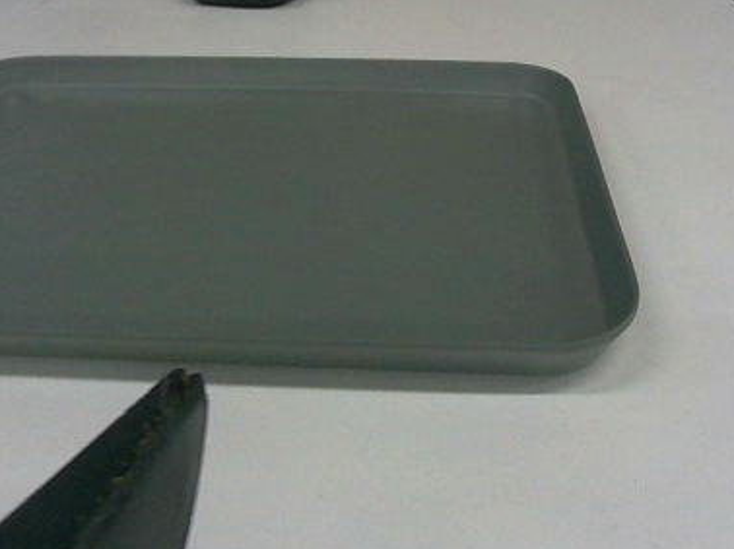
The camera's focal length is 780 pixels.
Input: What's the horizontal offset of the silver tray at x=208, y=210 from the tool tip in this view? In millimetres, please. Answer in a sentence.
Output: In the left-right direction, the silver tray at x=208, y=210 is displaced from the claw by 104 millimetres left.
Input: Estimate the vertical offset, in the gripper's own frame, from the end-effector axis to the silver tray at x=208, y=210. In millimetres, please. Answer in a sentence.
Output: The up/down offset of the silver tray at x=208, y=210 from the tool axis, in the gripper's frame, is 104 millimetres down.
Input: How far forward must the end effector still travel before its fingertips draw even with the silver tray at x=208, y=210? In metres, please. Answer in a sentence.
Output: To be level with the silver tray at x=208, y=210, the gripper must still advance 0.223 metres.
